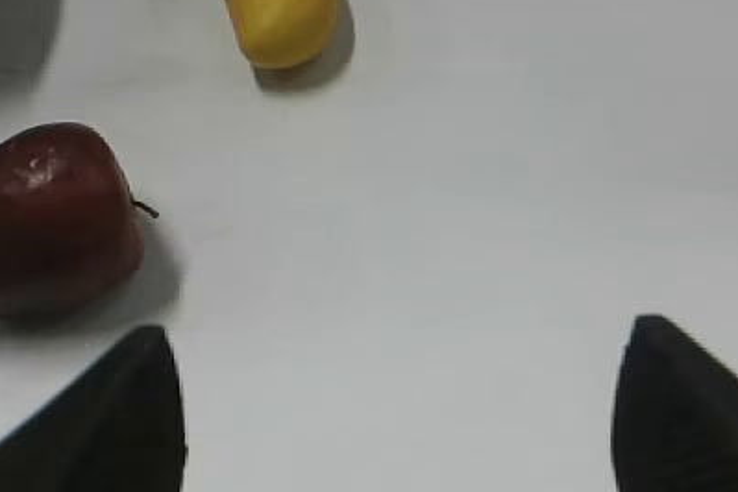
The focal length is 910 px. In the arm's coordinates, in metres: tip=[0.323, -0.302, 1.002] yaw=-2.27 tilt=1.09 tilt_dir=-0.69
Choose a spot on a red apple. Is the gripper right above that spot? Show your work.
Red apple: at (28, 222)
Going straight down, the gripper lands: below the image
Error right in the image ≈ -0.145 m
Error up in the image ≈ 0.160 m
Image right, in the arm's axes = (cos(yaw), sin(yaw)) = (cos(-2.27), sin(-2.27)) = (-0.644, -0.765)
Image up, in the arm's axes = (-sin(yaw), cos(yaw)) = (0.765, -0.644)
Move = error right × image right + error up × image up = -0.145 × (-0.644, -0.765) + 0.160 × (0.765, -0.644) = (0.216, 0.008) m
Goal = tip + move = (0.323, -0.302) + (0.216, 0.008) = (0.539, -0.294) m
Length of the move = √(0.216² + 0.008²) = 0.216 m
Lined up (within 0.02 m)? 0.216 ≥ 0.02, so no
